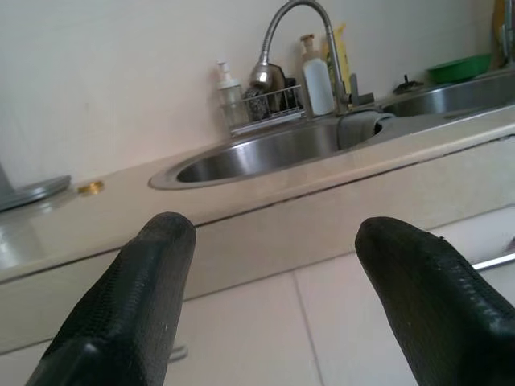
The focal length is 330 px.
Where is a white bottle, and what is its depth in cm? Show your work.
Pixel: (315, 72)
Endpoints: (306, 35), (325, 114)
Size in the image = √((325 - 306)² + (114 - 35)²) = 81 px
Actual size ≈ 18.9 cm
Distance = focal length · actual size / size in the image = 330 · 18.9 / 81 = 77.0 cm
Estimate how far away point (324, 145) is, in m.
0.734
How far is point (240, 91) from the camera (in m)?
0.794
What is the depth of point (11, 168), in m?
0.833
